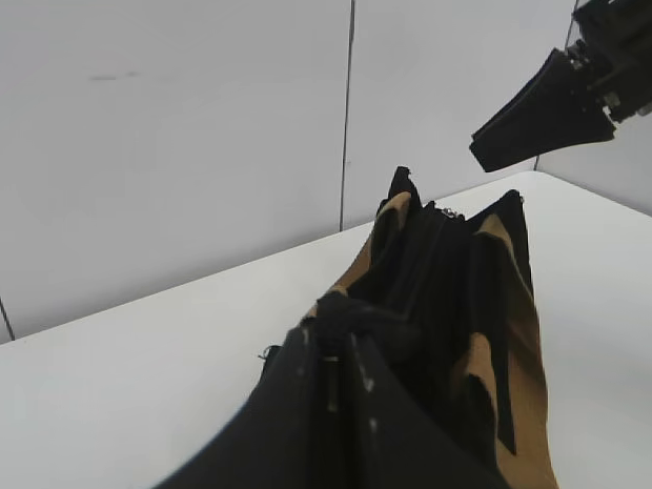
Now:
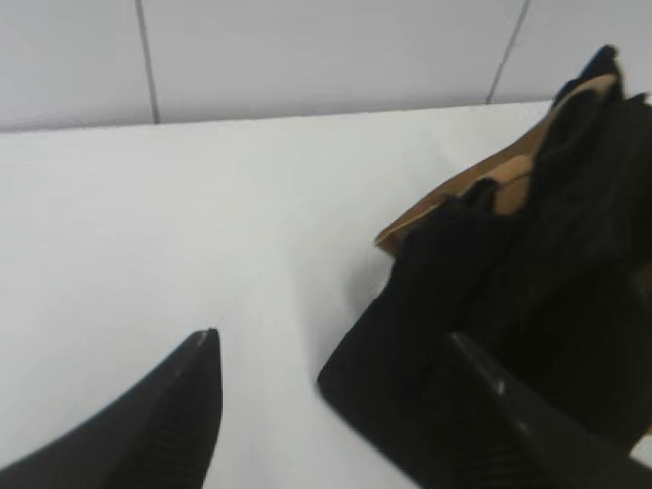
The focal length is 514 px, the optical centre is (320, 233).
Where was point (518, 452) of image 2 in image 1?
on the gripper
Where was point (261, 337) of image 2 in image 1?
out of view
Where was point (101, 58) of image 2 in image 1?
out of view
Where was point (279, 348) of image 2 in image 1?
out of view
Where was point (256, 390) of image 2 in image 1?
out of view
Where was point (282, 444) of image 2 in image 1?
out of view
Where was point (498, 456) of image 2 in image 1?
on the gripper
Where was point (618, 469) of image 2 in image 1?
on the gripper
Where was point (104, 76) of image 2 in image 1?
out of view
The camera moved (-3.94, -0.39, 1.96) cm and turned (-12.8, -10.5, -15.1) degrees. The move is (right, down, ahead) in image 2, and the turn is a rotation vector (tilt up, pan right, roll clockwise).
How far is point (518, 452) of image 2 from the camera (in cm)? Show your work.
Same point in image 1: it moves with the camera, so can't triangulate
Estimated depth: about 7.5 cm
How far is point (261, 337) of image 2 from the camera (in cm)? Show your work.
Same point in image 1: out of view, so can't triangulate
Estimated depth: about 36.8 cm
